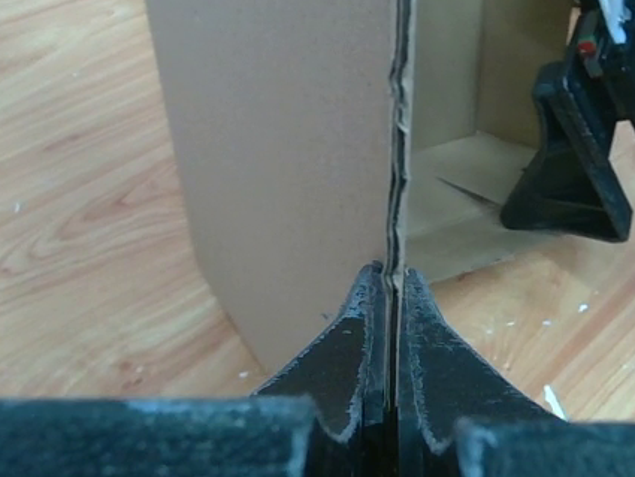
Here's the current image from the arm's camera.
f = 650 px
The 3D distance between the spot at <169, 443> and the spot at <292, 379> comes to 0.053 m.
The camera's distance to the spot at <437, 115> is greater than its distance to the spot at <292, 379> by 0.329 m.
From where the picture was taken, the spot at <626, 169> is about 0.435 m away.
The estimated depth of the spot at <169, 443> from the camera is 0.035 m.
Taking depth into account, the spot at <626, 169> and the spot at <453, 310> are 0.184 m apart.
